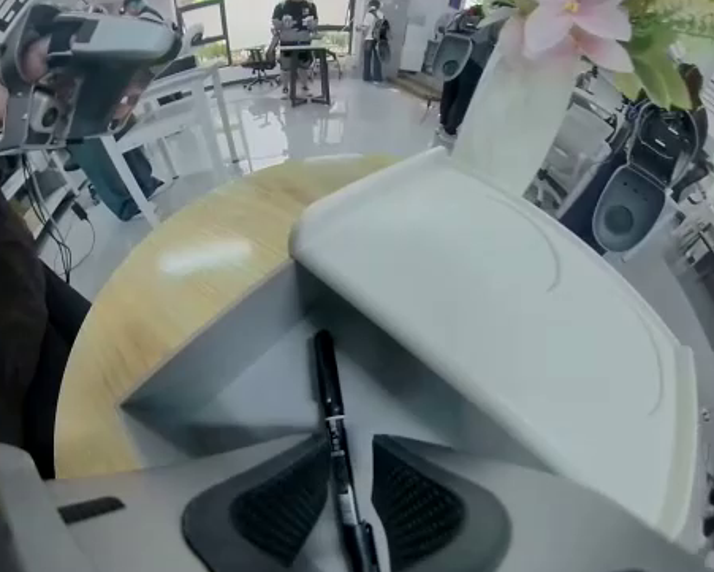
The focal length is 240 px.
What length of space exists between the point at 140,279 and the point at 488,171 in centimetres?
31.0

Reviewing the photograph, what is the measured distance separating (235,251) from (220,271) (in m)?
0.02

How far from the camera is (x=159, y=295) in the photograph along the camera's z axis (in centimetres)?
16.2

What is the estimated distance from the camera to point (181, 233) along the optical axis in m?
0.21

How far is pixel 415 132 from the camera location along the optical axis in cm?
237.2

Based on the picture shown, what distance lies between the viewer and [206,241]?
200mm

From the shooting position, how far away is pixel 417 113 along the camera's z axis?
2843mm

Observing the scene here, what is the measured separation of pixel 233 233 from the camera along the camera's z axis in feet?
0.68

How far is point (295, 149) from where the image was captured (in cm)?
195.3

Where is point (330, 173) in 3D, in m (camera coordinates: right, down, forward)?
(-0.031, -0.135, 0.276)

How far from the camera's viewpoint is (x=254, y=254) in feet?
0.63

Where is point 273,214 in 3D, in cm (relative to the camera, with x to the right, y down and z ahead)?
(-8.1, -7.1, 22.5)

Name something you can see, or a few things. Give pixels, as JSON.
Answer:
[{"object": "open grey box", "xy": [217, 379]}, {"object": "black pen", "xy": [330, 396]}]

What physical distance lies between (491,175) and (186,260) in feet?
0.88

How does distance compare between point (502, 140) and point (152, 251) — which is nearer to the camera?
point (502, 140)

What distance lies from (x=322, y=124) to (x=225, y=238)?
2.74 m
